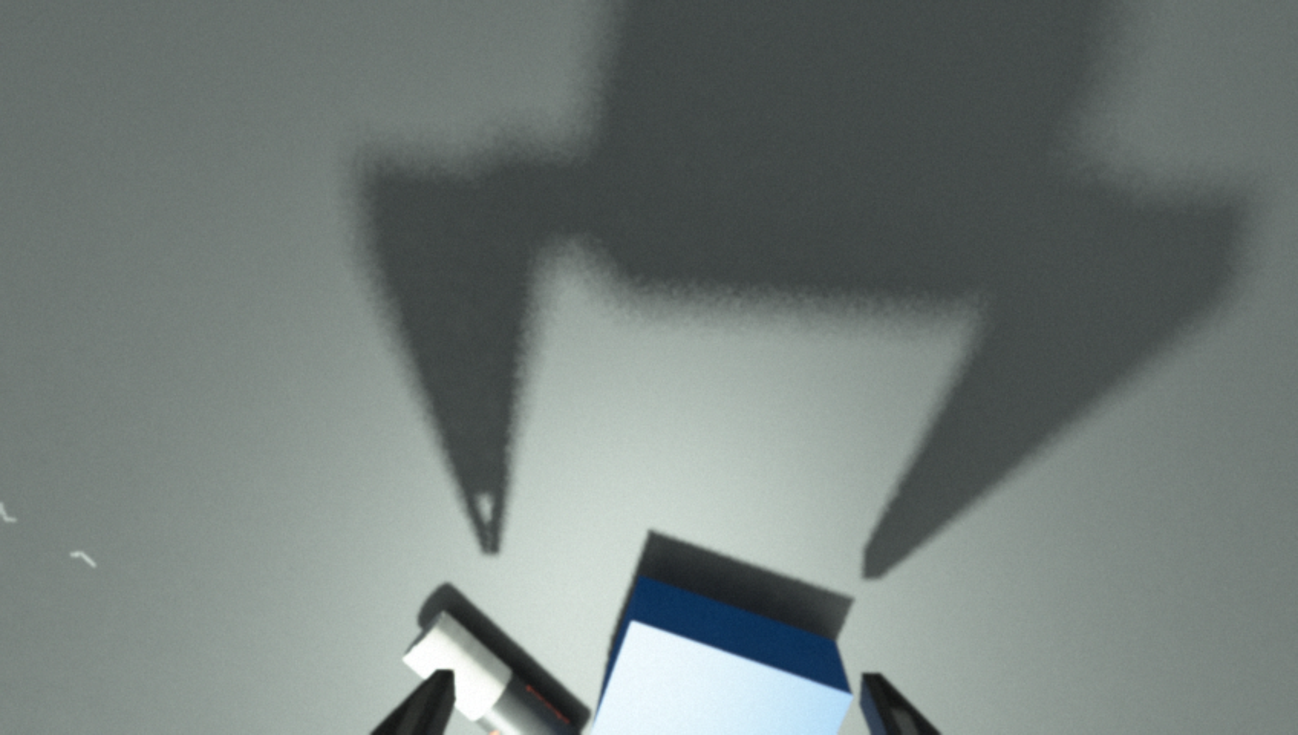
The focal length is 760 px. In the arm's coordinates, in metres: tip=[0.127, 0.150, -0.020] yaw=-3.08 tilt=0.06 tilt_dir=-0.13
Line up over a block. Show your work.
Block: pixel (717, 671)
Where the gripper would land: (659, 664)
Error right in the picture ≈ 0.013 m
Error up in the picture ≈ -0.001 m
Picture right, in the arm's axes = (cos(yaw), sin(yaw)) = (cos(-3.08), sin(-3.08)) = (-0.998, -0.062)
Picture up, in the arm's axes = (-sin(yaw), cos(yaw)) = (0.062, -0.998)
Move = error right * picture right + error up * picture up = 0.013 * (-0.998, -0.062) + (-0.001) * (0.062, -0.998) = (-0.013, 0.000) m
Goal = tip + move = (0.127, 0.150) + (-0.013, 0.000) = (0.114, 0.150) m
Distance to move = sqrt((-0.013)^2 + 0.000^2) = 0.013 m
Lined up before moving (within 0.02 m)? 0.013 < 0.02, so yes
